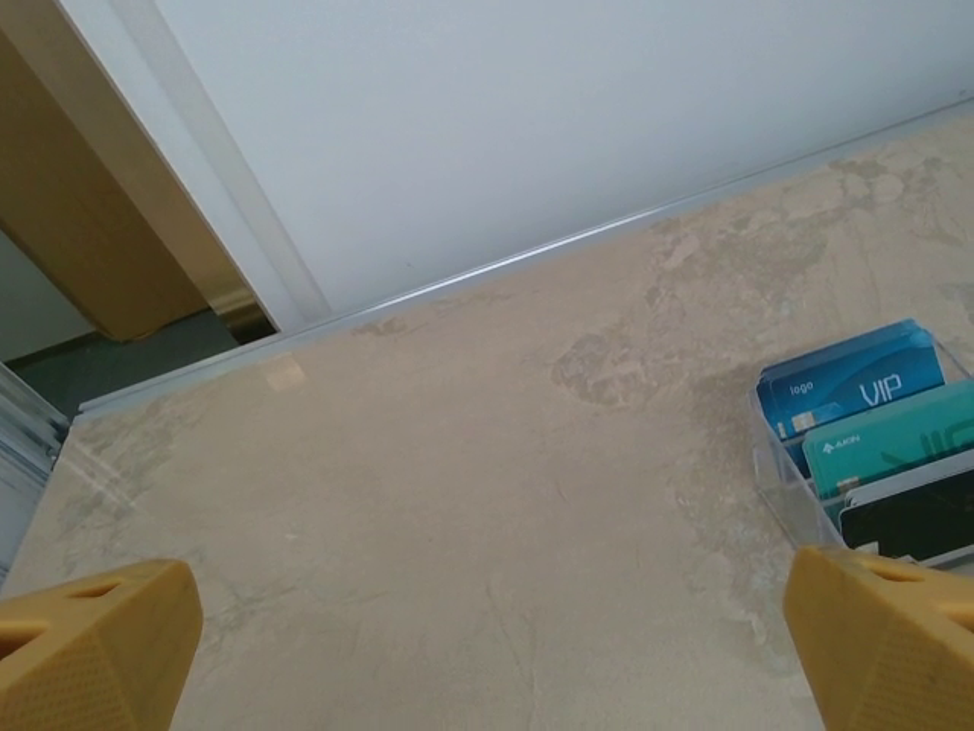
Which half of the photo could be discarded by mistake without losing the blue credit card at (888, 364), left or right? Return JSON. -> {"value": "left"}
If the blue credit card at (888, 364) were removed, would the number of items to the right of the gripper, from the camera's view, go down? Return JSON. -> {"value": "yes"}
